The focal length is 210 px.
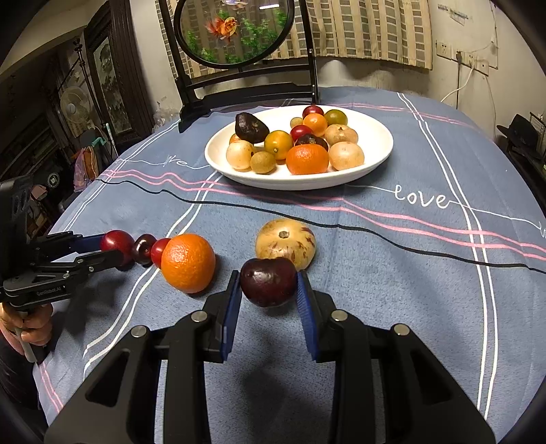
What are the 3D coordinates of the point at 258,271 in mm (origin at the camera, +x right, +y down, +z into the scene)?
(-6, 26, 112)

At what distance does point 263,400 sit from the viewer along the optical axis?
0.094 metres

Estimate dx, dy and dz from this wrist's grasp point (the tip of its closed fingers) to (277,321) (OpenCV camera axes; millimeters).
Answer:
(4, 31, 4)

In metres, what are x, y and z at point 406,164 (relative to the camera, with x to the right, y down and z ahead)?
(0.175, -0.076, 0.221)

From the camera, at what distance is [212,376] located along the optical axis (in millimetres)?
109

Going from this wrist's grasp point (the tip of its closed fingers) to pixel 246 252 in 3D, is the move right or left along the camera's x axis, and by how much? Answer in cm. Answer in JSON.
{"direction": "left", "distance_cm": 2.2}

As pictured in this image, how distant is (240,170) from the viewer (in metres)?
0.251

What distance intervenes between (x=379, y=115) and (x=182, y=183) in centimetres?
37.2

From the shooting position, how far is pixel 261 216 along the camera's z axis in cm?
20.4

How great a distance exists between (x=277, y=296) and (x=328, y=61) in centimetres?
111.8

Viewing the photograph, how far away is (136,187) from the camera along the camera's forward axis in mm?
299

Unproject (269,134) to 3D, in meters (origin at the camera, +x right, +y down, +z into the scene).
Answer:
(-0.001, -0.112, 0.249)

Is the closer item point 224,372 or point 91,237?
point 224,372

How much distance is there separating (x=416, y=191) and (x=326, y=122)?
167 mm

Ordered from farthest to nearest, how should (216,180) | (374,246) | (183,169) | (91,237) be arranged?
(183,169) > (216,180) > (91,237) > (374,246)

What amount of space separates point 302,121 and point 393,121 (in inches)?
6.83

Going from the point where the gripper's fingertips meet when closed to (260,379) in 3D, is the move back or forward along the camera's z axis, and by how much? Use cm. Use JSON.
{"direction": "back", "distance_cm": 2.5}

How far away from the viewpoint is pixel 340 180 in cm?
18.5

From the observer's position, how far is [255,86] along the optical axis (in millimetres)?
431

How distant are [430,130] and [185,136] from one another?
1.599ft

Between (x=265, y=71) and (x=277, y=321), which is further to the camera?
(x=265, y=71)

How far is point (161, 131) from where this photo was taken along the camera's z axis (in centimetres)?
49.5

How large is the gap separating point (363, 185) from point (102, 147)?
6.936 feet

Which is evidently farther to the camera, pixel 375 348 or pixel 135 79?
pixel 135 79

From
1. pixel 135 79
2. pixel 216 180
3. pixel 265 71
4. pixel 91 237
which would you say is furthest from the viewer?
pixel 135 79

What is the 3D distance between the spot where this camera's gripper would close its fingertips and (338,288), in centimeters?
5.0

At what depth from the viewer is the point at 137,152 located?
1.370 ft
